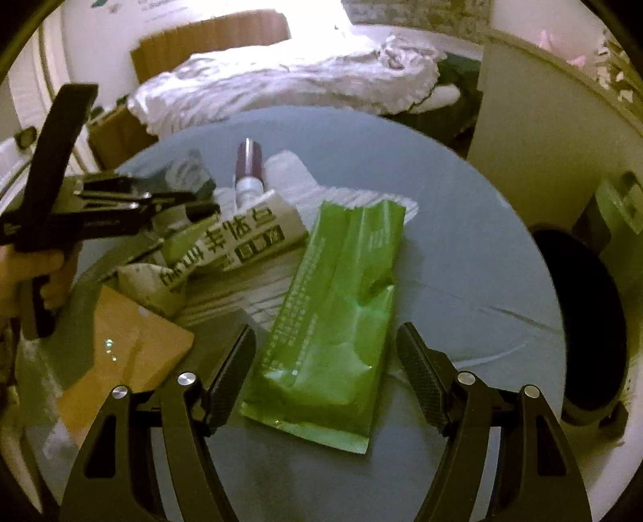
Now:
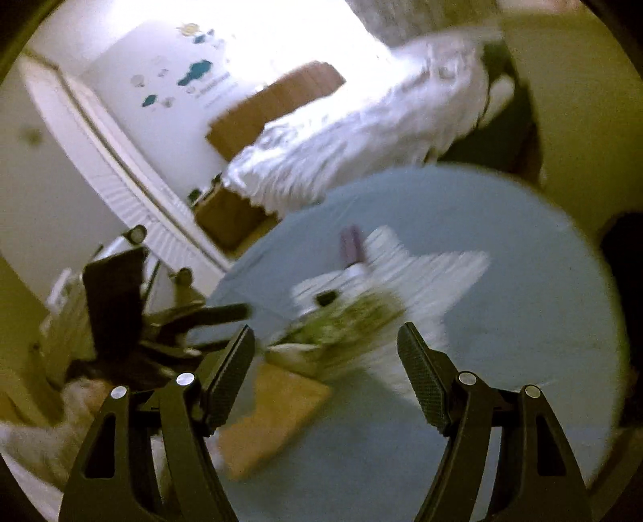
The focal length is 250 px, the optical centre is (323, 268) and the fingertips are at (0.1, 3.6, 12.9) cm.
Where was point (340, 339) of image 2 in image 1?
[216, 264]
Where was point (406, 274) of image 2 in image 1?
[314, 202]
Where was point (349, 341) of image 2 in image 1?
[228, 268]
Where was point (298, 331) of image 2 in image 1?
[158, 248]
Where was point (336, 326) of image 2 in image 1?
[211, 245]
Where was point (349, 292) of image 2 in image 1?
[234, 206]
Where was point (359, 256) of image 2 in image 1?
[256, 171]
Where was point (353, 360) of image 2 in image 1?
[232, 298]
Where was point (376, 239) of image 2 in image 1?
[281, 161]
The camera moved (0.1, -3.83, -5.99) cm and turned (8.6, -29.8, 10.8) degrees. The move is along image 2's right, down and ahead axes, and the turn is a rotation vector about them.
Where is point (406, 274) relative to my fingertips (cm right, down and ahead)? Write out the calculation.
Same point in image 1: (314, 202)
Lens distortion: small
Corrected for the turn = (314, 202) rotated by (-8.6, 29.8, -10.8) degrees = (441, 226)
Disparity in y = 226 − 274 = -48 px
Pixels from centre = 226 − 268 = -42 px
Depth = (focal length × move down − pixels from centre × move ahead) / disparity = (250 × (-3.83) − (-42) × (-5.99)) / (-48) = (-957.5 − 251.58) / (-48) = -1209.08 / (-48) = 25.2 cm
Right of the camera ≈ 8.8 cm
Down from the camera ≈ 0.6 cm
Offset = (right, down, depth) − fingertips = (8.8, 0.6, 25.2) − (0.1, 3.6, 12.9) = (8.7, -3.0, 12.3) cm
Between the fingers? no
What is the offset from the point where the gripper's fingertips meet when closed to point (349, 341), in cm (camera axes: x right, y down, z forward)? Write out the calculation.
Same point in image 1: (228, 268)
Lens distortion: small
Corrected for the turn = (228, 268) rotated by (-8.6, 29.8, -10.8) degrees = (367, 310)
Disparity in y = 310 − 341 = -31 px
Pixels from centre = 310 − 268 = 42 px
Depth = (focal length × move down − pixels from centre × move ahead) / disparity = (250 × (-3.83) − 42 × (-5.99)) / (-31) = (-957.5 − (-251.58)) / (-31) = -705.92 / (-31) = 22.8 cm
Right of the camera ≈ 2.5 cm
Down from the camera ≈ 6.8 cm
Offset = (right, down, depth) − fingertips = (2.5, 6.8, 22.8) − (0.1, 3.6, 12.9) = (2.4, 3.2, 9.9) cm
Between the fingers? no
